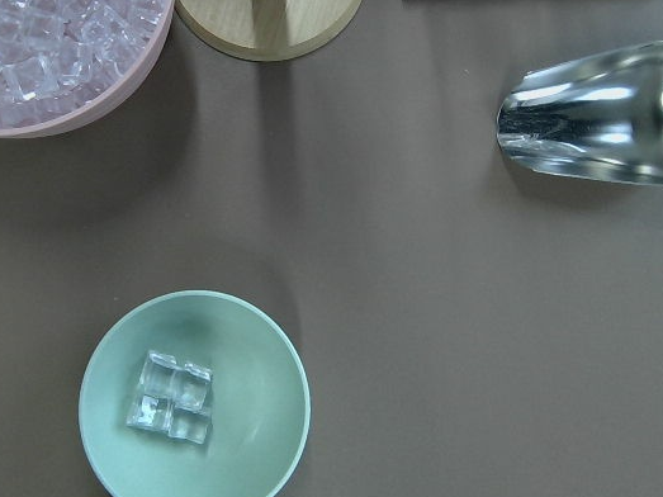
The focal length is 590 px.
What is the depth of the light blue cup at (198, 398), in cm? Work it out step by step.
Physical size ≈ 13.7 cm
Edge pixels: (80, 398), (308, 398)
Apparent size = 308 - 80 = 228 px
Depth = focal length × physical size / apparent size = 590 × 13.7 / 228 = 35.5 cm
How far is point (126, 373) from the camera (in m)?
0.386
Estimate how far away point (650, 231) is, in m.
0.413
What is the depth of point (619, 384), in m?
0.399
